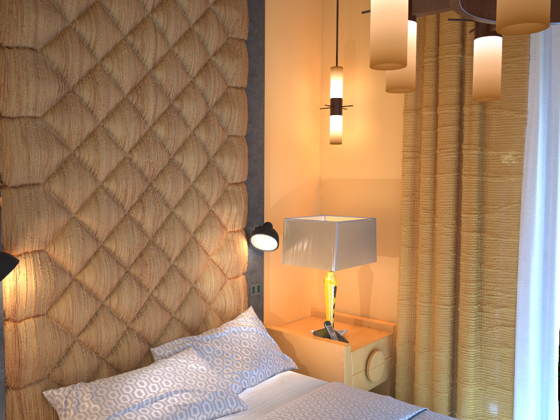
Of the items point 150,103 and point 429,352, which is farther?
point 429,352

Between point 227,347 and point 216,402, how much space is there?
0.51 m

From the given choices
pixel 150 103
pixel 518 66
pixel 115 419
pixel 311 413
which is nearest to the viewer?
pixel 115 419

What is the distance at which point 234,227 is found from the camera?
3.32 metres

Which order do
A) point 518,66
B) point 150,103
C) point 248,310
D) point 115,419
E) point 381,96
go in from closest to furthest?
point 115,419 < point 150,103 < point 518,66 < point 248,310 < point 381,96

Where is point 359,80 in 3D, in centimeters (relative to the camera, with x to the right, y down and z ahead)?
(57, -93, 389)

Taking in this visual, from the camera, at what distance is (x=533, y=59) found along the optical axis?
3.02 metres

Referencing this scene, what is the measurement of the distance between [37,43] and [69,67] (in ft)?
0.53

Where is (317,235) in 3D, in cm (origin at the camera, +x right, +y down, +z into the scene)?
(23, 16, 333)

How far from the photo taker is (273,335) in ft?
11.7

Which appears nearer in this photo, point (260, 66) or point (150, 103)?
point (150, 103)

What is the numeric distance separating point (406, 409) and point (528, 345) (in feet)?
3.02

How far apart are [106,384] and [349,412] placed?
1.13 m

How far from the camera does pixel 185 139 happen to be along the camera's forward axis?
9.93 feet

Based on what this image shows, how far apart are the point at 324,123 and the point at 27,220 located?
7.85 ft

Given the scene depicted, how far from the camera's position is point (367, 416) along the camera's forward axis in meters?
2.47

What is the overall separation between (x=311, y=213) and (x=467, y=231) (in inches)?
48.6

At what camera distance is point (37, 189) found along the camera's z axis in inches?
92.8

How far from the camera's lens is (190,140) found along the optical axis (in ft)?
9.93

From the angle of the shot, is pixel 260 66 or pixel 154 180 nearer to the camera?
pixel 154 180

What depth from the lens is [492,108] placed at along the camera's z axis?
10.3 ft

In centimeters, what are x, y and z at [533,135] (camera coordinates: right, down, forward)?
(141, -41, 302)

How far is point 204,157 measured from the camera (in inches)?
122
